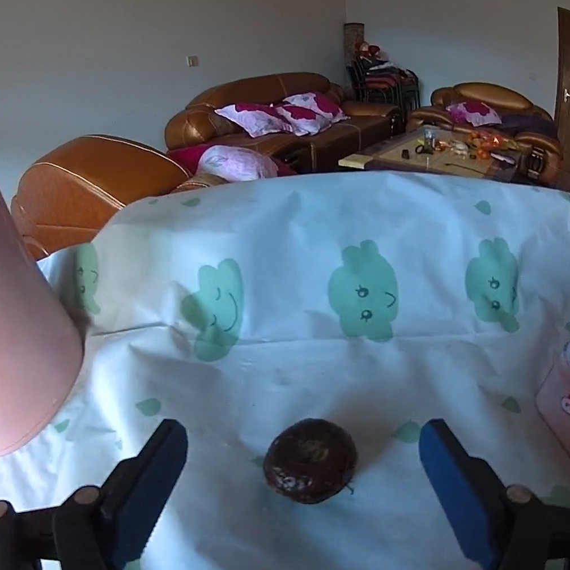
Measure the width of the dark brown round fruit from the image.
A) 6 centimeters B) 4 centimeters
Answer:
B
What's the distance from my viewpoint to the dark brown round fruit?
A) 18 centimeters B) 13 centimeters
Answer:
B
